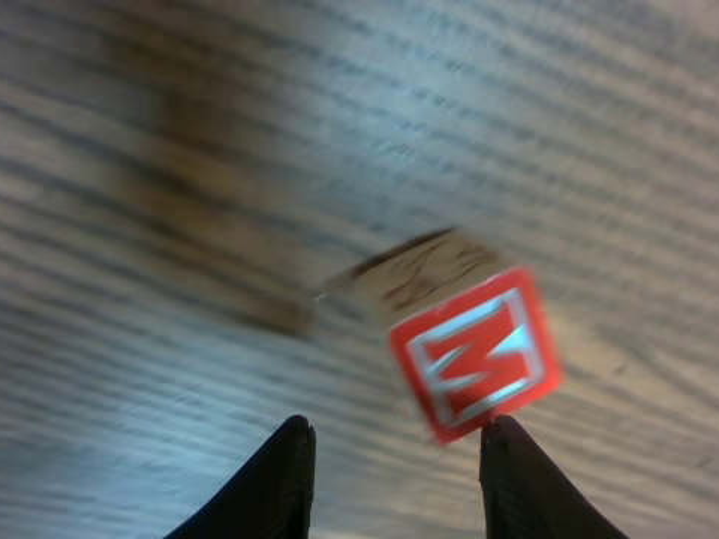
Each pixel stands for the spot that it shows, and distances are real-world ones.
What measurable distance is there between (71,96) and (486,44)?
0.08 metres

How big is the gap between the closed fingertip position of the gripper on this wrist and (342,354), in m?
0.03

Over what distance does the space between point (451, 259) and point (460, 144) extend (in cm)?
2.7

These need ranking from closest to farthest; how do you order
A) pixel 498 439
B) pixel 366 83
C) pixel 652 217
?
pixel 498 439 → pixel 366 83 → pixel 652 217

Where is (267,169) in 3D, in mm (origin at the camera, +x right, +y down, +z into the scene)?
(-19, -21, 105)

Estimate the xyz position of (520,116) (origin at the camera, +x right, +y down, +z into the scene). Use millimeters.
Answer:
(38, -36, 112)

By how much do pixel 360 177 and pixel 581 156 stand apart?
56 mm

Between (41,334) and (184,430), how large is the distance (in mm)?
38

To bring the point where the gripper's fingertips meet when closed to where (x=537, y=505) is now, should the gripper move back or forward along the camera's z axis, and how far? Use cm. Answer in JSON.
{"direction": "back", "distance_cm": 3.4}

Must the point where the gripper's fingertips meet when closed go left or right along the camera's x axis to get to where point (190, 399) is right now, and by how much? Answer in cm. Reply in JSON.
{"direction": "left", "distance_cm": 4.5}

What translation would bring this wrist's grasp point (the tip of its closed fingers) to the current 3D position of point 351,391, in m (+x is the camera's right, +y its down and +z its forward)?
(-0.008, -0.003, 0.030)

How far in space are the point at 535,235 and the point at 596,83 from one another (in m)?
0.04

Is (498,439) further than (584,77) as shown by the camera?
No

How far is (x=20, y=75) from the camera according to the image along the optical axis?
92mm

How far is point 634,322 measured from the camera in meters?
0.14

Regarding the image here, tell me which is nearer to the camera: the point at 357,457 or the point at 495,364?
the point at 495,364

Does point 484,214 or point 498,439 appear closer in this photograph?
point 498,439

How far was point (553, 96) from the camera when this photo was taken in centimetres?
11.2

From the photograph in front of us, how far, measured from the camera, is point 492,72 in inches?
4.23

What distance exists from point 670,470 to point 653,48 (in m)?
0.14

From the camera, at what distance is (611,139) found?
0.386 feet

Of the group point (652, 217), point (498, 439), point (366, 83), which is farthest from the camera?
point (652, 217)

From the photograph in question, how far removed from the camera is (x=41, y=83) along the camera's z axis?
0.306ft

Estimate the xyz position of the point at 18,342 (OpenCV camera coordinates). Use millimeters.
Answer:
(-71, 15, 106)

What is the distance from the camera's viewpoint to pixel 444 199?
0.375ft

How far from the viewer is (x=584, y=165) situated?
118 mm

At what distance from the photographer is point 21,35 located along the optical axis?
0.297ft
